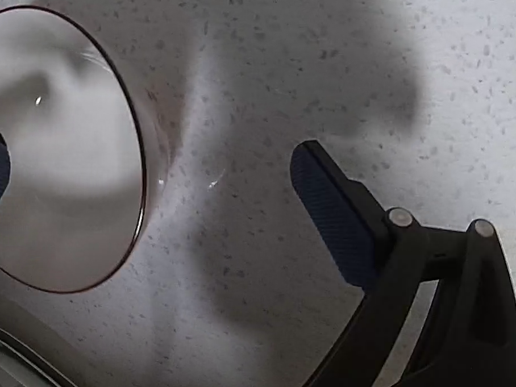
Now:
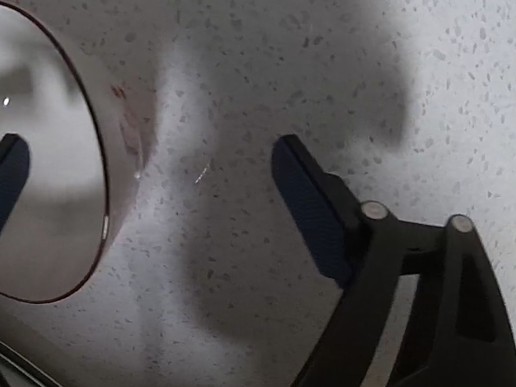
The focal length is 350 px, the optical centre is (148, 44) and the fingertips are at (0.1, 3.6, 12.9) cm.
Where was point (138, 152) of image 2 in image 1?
[166, 154]
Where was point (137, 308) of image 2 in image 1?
[153, 304]
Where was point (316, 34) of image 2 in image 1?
[332, 47]
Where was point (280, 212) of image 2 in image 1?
[295, 213]
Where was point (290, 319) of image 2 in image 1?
[298, 315]
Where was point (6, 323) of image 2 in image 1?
[17, 317]
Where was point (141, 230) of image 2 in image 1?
[162, 228]
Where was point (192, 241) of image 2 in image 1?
[210, 238]
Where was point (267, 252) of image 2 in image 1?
[280, 250]
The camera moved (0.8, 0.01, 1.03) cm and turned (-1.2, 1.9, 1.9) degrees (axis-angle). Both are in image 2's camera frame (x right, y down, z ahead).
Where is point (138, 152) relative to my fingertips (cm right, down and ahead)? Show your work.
In image 1: (166, 154)
Lens distortion: too large to triangulate
Estimated depth ~ 13.9 cm
Right of the camera ~ -0.4 cm
Down from the camera ~ 4.5 cm
Offset = (right, down, depth) - fingertips = (-0.4, 4.5, 13.9) - (0.1, 3.6, 12.9) = (-0.5, 0.9, 1.0) cm
Would closing now pinch that exact spot? maybe
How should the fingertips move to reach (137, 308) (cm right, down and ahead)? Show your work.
In image 1: (153, 304)
Lens distortion: too large to triangulate
Estimated depth ~ 14.1 cm
Right of the camera ~ -0.5 cm
Down from the camera ~ 13.5 cm
Offset = (right, down, depth) - fingertips = (-0.5, 13.5, 14.1) - (0.1, 3.6, 12.9) = (-0.6, 9.9, 1.2) cm
Would closing now pinch that exact spot? no
